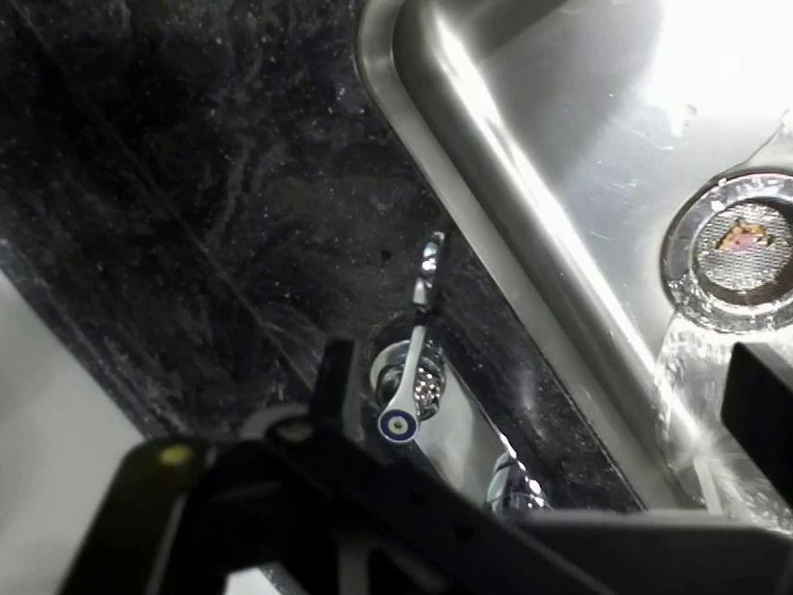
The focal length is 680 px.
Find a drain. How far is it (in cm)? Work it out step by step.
Pixel: (755, 239)
Endpoints: (743, 174), (762, 329)
Size in pixels = √((762 - 743)² + (329 - 174)²) = 156 px
True size ≈ 11.2 cm
Depth = focal length × true size / size in pixels = 680 × 11.2 / 156 = 48.8 cm
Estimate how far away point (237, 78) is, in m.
0.319
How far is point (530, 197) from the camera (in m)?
0.434
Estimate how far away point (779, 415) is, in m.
0.135
